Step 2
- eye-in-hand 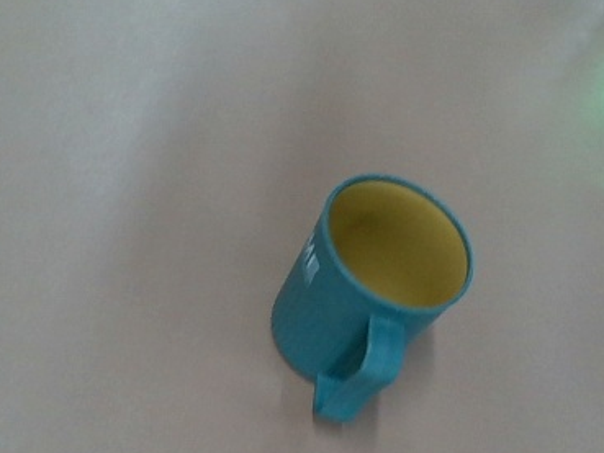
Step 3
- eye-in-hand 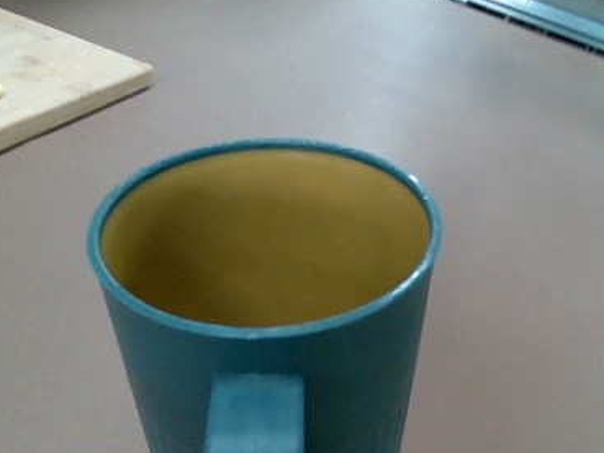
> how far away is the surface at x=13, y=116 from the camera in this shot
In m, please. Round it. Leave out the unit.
0.43
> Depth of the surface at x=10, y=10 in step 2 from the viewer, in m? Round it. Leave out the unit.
0.45
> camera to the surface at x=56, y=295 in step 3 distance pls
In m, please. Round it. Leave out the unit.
0.32
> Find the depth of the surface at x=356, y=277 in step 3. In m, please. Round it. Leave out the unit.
0.17
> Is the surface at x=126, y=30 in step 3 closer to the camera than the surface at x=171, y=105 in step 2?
No.
